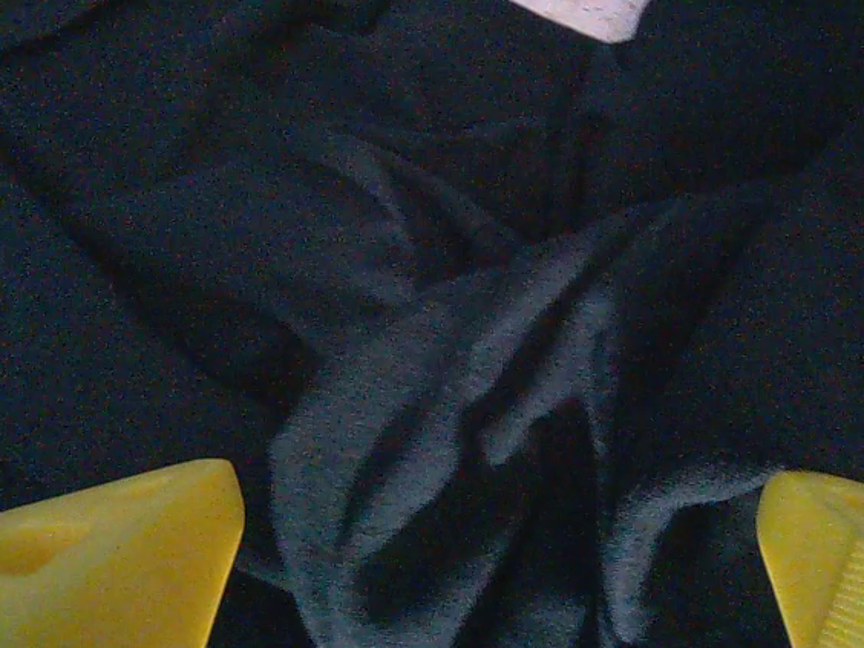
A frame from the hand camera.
[INFO] fingertip approach offset of the black fabric seen at x=506, y=288: 5.3 centimetres.
[INFO] left-right and up-down from the gripper axis to the black fabric seen at x=506, y=288: 0.1 centimetres to the right, 0.9 centimetres up.
